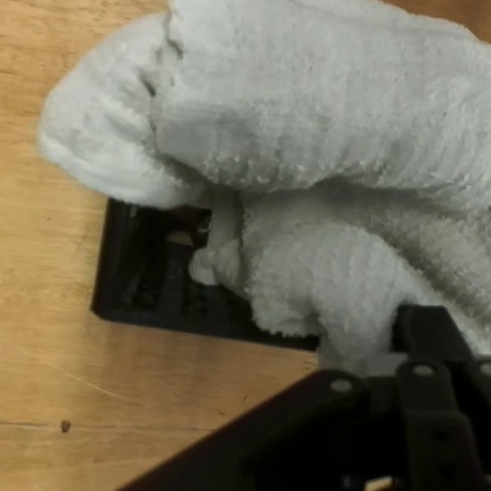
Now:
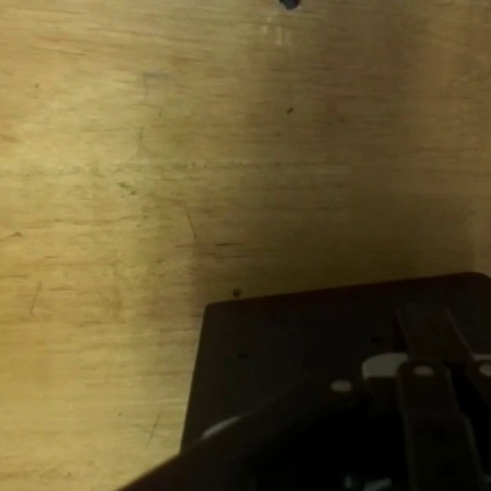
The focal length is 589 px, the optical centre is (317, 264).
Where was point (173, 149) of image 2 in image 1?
out of view
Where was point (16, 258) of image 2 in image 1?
out of view
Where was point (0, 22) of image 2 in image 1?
out of view
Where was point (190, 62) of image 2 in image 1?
out of view
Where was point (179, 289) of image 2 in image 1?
hidden
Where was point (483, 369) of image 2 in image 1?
on the gripper
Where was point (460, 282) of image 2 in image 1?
hidden
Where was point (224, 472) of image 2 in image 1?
on the gripper
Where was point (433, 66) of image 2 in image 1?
out of view
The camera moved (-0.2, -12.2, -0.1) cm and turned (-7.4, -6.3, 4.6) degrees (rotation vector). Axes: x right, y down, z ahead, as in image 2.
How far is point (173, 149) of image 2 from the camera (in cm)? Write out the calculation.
Match in image 1: out of view, so can't triangulate
Depth by eye: about 25.9 cm
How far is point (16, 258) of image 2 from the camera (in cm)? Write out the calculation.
Match in image 1: out of view, so can't triangulate
Depth by eye: about 26.3 cm
